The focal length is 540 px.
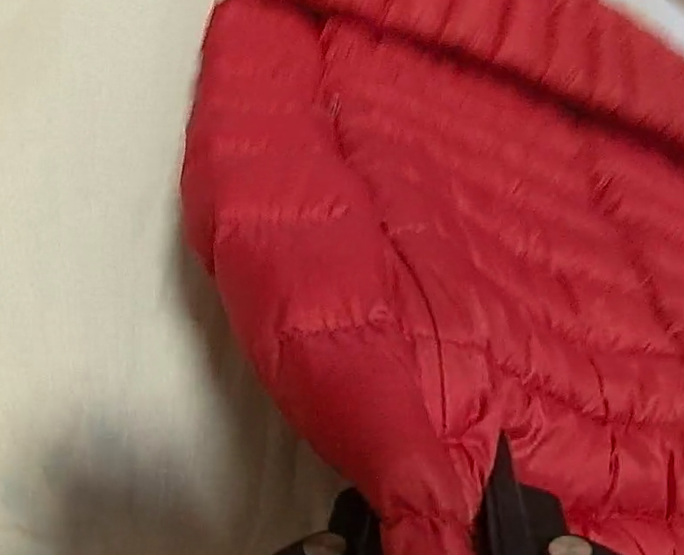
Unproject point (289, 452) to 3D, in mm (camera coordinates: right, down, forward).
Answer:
(-21, 64, 192)

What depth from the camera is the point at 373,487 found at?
0.301 ft

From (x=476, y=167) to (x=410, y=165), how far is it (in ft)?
0.122

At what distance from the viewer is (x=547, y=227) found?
0.787ft

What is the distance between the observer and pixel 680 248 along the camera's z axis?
0.275 metres

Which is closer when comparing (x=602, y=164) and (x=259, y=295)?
(x=259, y=295)

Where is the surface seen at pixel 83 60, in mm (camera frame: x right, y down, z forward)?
(-141, -113, 245)

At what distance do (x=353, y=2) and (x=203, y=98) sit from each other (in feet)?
0.344

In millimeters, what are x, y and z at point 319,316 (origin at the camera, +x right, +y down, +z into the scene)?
(-5, 9, 131)

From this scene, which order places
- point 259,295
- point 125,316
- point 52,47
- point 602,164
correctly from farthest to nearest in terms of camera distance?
1. point 602,164
2. point 52,47
3. point 125,316
4. point 259,295

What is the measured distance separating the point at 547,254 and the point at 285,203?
0.127m

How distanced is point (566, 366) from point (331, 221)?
9.9 centimetres

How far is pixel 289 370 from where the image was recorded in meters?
0.123

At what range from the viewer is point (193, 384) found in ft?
0.633

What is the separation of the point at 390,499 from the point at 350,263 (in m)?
0.074

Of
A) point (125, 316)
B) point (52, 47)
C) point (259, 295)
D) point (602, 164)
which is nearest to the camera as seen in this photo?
point (259, 295)

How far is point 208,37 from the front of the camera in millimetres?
254

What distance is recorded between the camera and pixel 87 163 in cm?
22.0

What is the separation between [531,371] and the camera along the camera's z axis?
171mm

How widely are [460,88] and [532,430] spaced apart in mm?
196

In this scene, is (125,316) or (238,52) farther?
(238,52)

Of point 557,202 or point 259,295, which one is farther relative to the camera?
point 557,202

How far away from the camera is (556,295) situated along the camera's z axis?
0.215 metres
